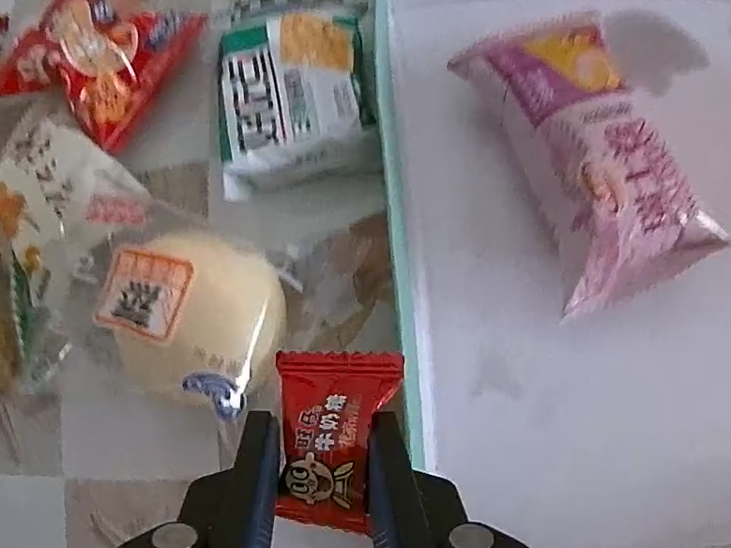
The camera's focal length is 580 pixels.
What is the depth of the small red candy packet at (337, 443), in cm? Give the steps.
Actual size: about 3.8 cm
Edge pixels: (337, 529), (339, 352)
Size in pixels = sqrt((339 - 337)^2 + (529 - 352)^2) = 177 px
Depth = focal length * actual size / size in pixels = 580 * 3.8 / 177 = 12.5 cm
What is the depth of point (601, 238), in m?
0.151
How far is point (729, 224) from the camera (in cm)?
17.5
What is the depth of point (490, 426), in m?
0.176
